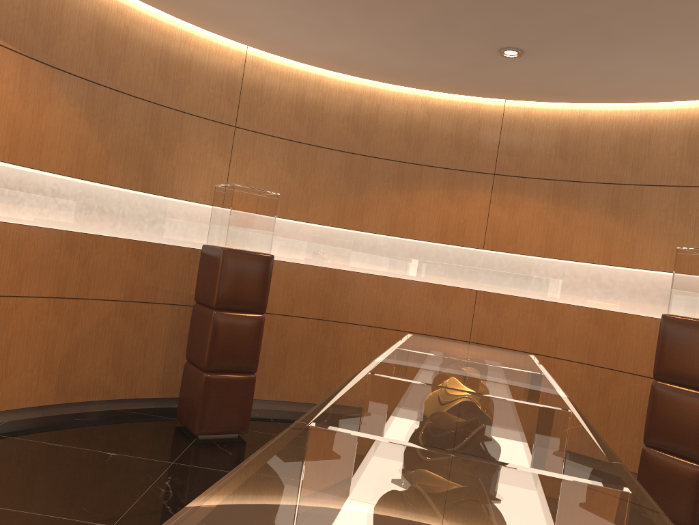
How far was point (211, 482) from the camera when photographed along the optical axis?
12.8 feet

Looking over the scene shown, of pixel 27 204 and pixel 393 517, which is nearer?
pixel 393 517

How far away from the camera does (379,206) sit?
602 cm

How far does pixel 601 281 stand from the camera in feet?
18.1

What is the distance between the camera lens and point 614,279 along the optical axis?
17.9 feet

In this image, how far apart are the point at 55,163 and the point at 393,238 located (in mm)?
3085

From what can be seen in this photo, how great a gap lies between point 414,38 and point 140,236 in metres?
2.74

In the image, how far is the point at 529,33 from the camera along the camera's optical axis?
4.26m

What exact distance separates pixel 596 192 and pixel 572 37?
5.92ft

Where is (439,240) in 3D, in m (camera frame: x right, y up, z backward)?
(0.89, 0.21, -6.02)

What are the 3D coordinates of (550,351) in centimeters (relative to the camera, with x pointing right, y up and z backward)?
(189, -83, -569)

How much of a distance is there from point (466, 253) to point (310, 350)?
181cm

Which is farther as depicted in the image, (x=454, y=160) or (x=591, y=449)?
(x=454, y=160)

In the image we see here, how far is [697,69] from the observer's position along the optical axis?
4.45 metres

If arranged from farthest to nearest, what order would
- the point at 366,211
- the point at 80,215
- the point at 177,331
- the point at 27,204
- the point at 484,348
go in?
1. the point at 366,211
2. the point at 177,331
3. the point at 80,215
4. the point at 27,204
5. the point at 484,348

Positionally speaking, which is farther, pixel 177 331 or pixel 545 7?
pixel 177 331

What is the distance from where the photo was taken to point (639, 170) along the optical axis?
5.42m

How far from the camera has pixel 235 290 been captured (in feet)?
15.5

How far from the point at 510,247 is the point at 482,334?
894 millimetres

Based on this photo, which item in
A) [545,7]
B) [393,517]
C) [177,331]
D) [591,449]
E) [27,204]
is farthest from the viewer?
[177,331]

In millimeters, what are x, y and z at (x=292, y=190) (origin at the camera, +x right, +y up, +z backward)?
(-547, 691, -5812)

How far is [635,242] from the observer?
5.39 metres

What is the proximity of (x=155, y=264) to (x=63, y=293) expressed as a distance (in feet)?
2.60
